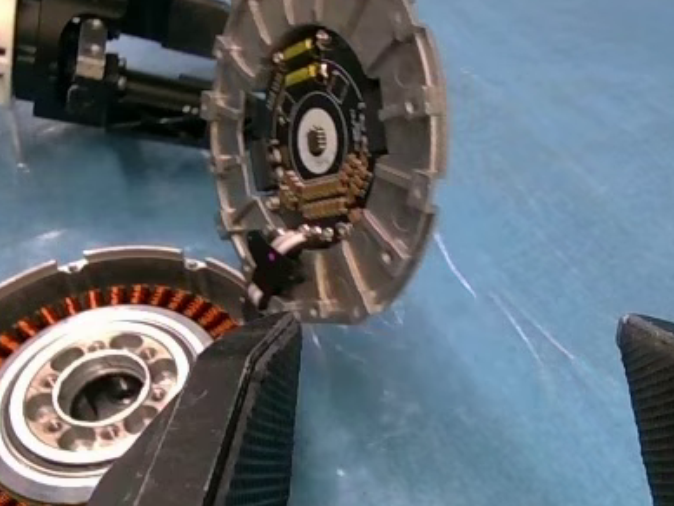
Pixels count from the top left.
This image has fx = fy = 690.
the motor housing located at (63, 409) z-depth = 0.174 metres.
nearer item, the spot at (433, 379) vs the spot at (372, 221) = The spot at (372, 221).
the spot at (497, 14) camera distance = 0.392 metres.
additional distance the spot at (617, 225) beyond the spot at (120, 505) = 0.193 metres.
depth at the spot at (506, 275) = 0.241 metres.
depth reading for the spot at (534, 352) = 0.216 metres.
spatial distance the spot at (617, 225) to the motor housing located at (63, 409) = 0.202 metres.
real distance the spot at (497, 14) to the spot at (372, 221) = 0.287 metres.
